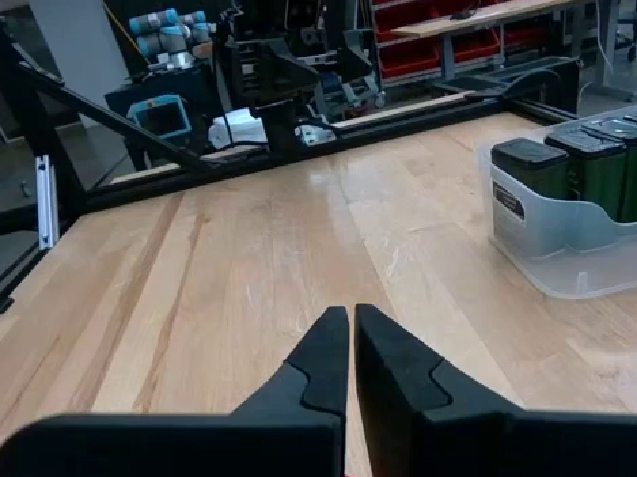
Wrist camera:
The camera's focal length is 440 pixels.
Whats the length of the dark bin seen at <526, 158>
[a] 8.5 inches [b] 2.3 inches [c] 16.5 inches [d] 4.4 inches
b
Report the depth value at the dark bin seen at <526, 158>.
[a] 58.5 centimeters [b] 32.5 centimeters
b
